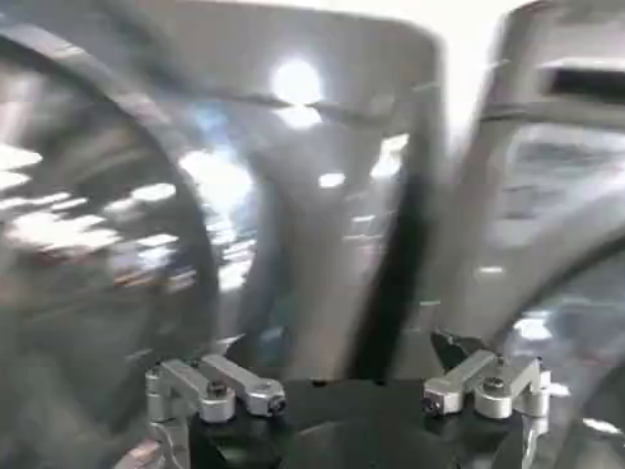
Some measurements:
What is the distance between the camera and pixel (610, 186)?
418 millimeters
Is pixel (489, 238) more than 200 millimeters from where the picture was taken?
Yes
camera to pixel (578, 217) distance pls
421 millimeters
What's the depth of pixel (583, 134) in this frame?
444 millimeters
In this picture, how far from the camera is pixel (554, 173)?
442 millimeters
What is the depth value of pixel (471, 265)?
457 millimeters
